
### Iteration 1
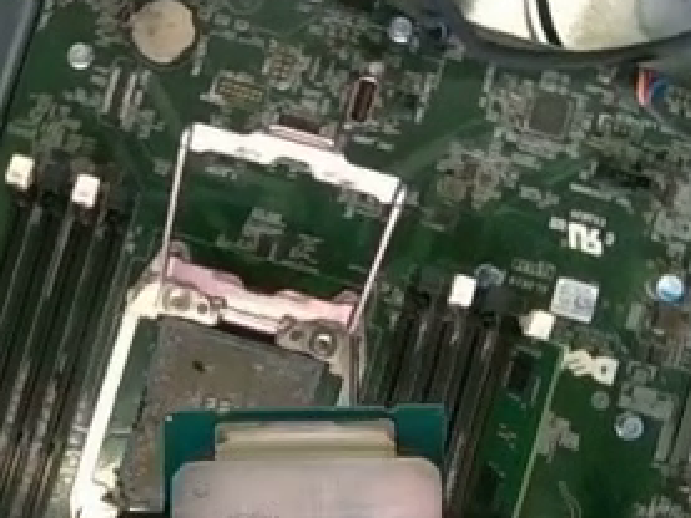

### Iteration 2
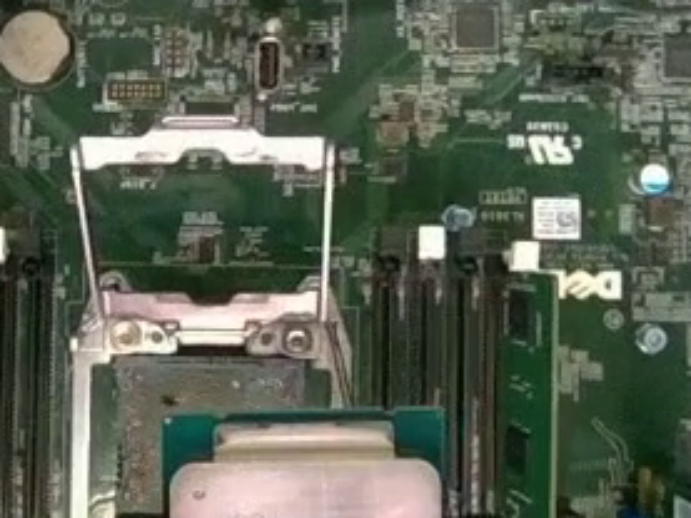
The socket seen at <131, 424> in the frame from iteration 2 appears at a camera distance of 26.8cm.
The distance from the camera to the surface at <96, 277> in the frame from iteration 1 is 30.1cm.
